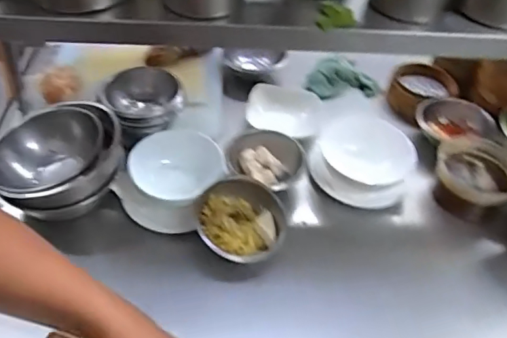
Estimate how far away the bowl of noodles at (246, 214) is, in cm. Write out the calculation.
Edges: (196, 219), (286, 219)
Real span ≈ 15.2 cm
Apparent span = 286 - 196 = 90 px
Focal length ≈ 500 px
Depth = focal length · real span / apparent span = 500 · 15.2 / 90 = 84.4 cm
